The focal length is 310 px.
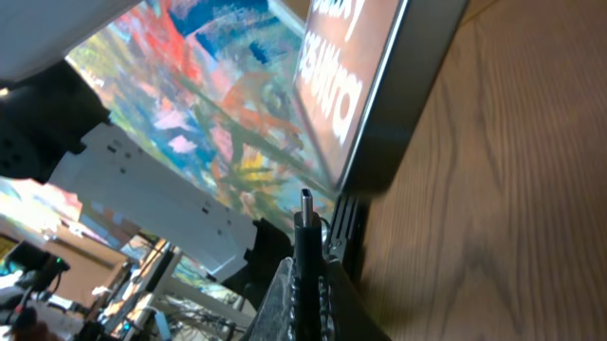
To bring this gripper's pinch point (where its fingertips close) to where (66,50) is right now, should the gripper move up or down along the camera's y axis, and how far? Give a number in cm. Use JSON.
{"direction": "up", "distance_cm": 12.8}

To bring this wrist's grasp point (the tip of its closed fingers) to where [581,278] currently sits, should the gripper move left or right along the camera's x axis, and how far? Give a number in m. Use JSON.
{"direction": "right", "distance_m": 0.215}

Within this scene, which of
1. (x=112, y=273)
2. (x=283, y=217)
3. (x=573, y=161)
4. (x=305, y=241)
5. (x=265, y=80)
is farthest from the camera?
(x=112, y=273)

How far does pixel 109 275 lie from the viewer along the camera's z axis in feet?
11.843

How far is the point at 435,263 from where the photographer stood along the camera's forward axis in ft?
1.114

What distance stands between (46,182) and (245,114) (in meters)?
0.793

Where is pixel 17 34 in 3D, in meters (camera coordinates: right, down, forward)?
(-0.194, -0.092, 0.209)

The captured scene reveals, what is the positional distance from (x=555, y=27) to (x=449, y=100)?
0.507ft

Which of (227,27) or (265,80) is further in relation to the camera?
(265,80)

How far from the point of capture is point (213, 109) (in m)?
1.059

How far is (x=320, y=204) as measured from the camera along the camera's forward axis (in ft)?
4.262

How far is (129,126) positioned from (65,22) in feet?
4.054

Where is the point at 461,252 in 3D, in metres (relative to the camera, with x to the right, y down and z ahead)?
(0.170, 0.089, 0.324)

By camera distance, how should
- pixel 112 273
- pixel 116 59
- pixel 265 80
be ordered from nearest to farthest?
pixel 265 80, pixel 116 59, pixel 112 273

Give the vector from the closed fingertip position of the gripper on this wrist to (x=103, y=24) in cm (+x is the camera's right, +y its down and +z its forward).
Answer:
(-14.3, -14.1, 12.8)

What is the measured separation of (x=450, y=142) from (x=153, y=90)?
101.0 cm

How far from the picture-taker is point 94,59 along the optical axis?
3.481ft

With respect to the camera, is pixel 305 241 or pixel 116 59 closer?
pixel 305 241

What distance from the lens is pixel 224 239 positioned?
1.048 feet

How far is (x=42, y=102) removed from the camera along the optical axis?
0.255 meters

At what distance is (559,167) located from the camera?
29.5 cm

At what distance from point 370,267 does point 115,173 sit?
0.323 m

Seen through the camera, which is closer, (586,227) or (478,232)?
(586,227)

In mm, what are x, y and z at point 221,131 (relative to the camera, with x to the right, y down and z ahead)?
(-292, -139, 1137)

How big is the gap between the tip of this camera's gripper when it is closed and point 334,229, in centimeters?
40.6

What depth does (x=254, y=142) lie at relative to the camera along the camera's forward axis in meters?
1.129

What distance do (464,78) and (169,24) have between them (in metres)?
0.768
